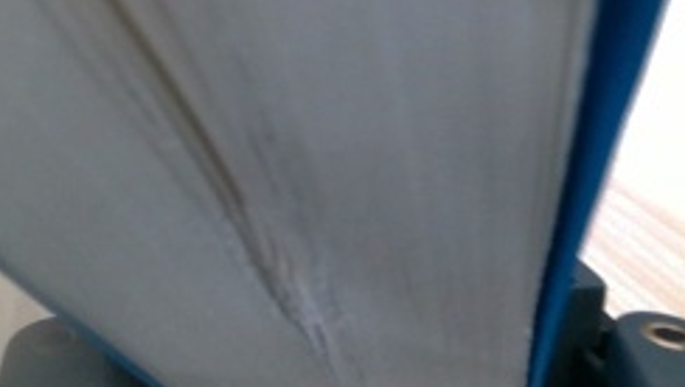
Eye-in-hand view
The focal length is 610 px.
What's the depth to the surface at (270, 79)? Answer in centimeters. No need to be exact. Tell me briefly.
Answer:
Seen from the camera, the surface at (270, 79) lies at a depth of 5 centimeters.
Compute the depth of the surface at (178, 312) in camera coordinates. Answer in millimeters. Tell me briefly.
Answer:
The distance between the lens and the surface at (178, 312) is 60 millimeters.
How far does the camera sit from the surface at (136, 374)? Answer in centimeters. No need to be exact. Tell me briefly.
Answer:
Relative to the camera, the surface at (136, 374) sits at a depth of 7 centimeters.
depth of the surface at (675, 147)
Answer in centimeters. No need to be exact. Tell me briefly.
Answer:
Along the camera's viewing axis, the surface at (675, 147) is 31 centimeters out.
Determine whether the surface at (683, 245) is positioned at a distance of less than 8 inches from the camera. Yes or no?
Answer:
No
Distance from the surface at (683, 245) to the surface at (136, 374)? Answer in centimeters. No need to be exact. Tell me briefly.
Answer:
Measured in 3D, the distance from the surface at (136, 374) to the surface at (683, 245) is 26 centimeters.
